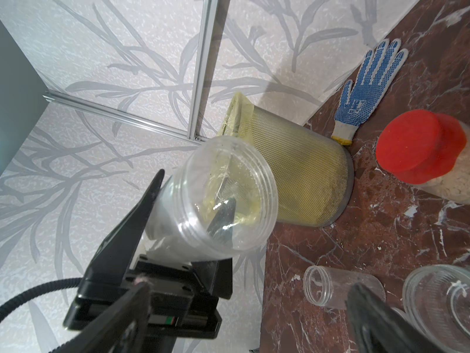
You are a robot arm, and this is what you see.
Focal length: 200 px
[request] Side of the red-capped jar with respect to the end effector: left or right? Reply in plain English.
[reply] To line up with the red-capped jar, the gripper must shift right.
[request] Given the wrist camera frame, should the end effector be moved up or down to point directly at the red-capped jar? Reply in plain English.
[reply] Judging by the wrist camera, the tool tip reaches alignment with the red-capped jar by moving up.
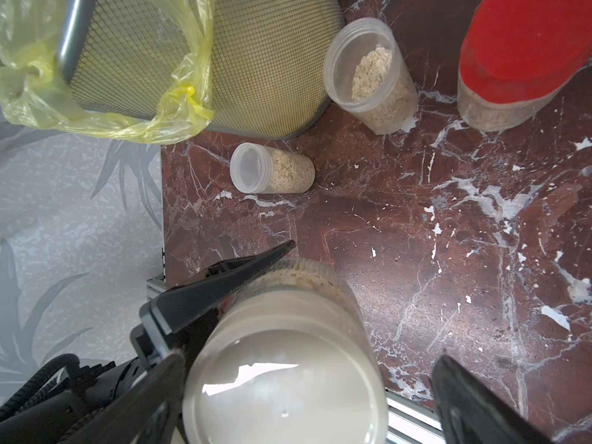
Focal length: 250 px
[request] Side of the thin yellow plastic liner with respect to the end effector: left or right? Reply in plain English.
[reply] To line up with the thin yellow plastic liner, the gripper must shift left.
[request] Given the wrist camera frame, should the end effector be moved up or down to point directly at the thin yellow plastic liner? Reply in plain English.
[reply] Judging by the wrist camera, the tool tip reaches alignment with the thin yellow plastic liner by moving up.
